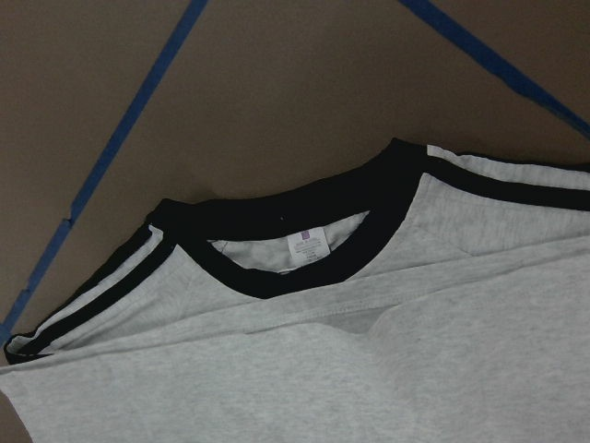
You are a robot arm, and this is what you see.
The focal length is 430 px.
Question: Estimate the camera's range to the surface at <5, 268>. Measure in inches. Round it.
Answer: 14 in

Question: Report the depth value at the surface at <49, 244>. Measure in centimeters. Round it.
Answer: 34 cm

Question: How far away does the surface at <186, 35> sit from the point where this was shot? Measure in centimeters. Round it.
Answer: 29 cm

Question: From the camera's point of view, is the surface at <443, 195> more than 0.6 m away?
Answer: No

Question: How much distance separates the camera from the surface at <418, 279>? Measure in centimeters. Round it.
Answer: 27 cm

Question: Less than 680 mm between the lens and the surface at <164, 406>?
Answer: Yes

